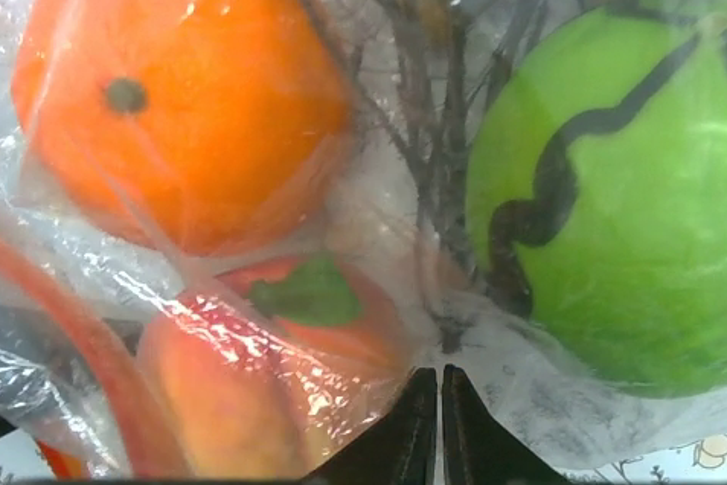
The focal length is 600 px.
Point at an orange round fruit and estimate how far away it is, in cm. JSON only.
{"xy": [180, 92], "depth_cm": 12.1}
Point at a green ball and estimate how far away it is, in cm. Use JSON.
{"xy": [685, 191], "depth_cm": 10.9}
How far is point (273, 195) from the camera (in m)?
0.14
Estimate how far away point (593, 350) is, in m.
0.13
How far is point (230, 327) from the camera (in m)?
0.16
